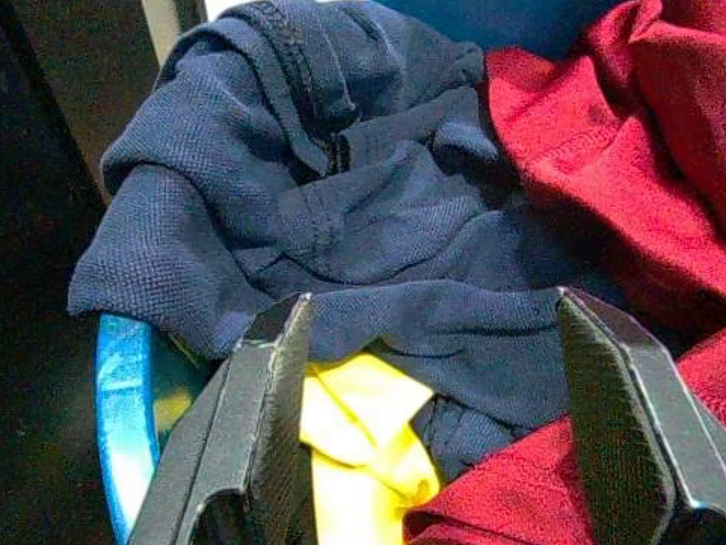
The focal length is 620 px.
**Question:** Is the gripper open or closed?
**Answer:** The gripper is open.

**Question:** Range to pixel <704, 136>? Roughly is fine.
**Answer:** 18cm

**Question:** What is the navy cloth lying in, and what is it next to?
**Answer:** The navy cloth is in a blue container, next to red cloth.

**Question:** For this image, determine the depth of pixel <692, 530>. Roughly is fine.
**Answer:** 7cm

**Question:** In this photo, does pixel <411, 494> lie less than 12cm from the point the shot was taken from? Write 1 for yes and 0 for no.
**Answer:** 0

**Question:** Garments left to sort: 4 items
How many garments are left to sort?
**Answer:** There are 4 items left to sort.

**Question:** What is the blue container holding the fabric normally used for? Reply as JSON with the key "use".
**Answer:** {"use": "holding or carrying things such as laundry"}

